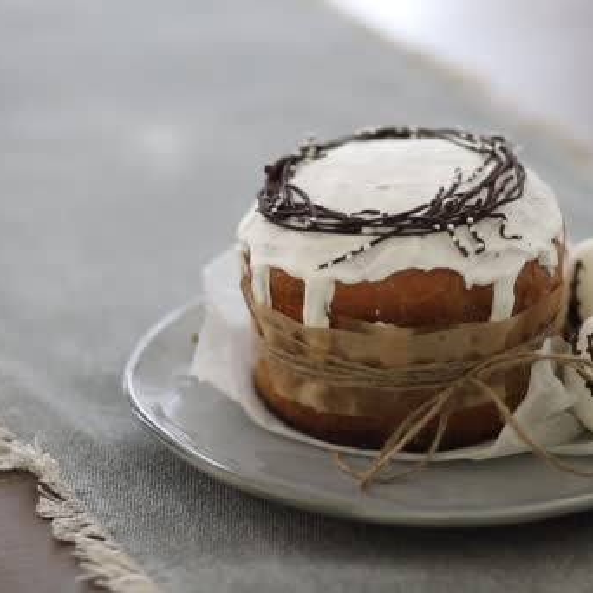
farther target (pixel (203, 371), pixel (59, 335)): pixel (59, 335)
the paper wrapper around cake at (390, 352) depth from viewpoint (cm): 86.5
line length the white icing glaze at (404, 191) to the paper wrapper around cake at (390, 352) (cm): 6.8
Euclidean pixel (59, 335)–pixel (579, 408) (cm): 32.8
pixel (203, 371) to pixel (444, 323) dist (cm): 13.4
